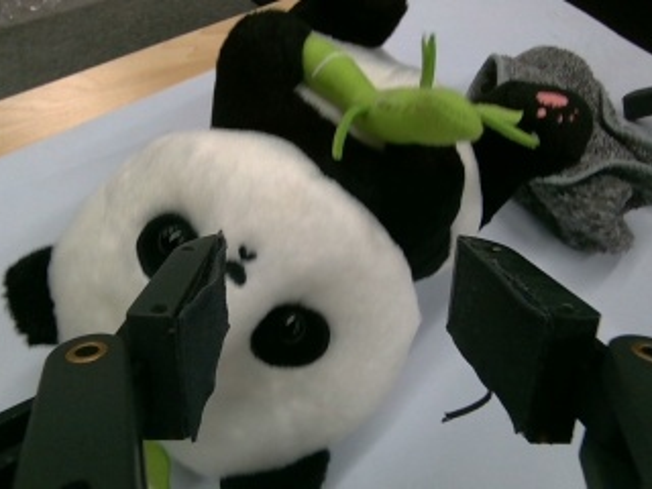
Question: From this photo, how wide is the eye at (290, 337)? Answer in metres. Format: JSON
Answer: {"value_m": 0.03}

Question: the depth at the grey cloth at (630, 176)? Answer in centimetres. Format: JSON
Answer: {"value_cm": 26}

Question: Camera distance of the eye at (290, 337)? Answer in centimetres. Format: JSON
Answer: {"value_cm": 16}

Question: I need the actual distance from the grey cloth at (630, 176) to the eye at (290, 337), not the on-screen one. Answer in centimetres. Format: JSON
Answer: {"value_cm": 23}

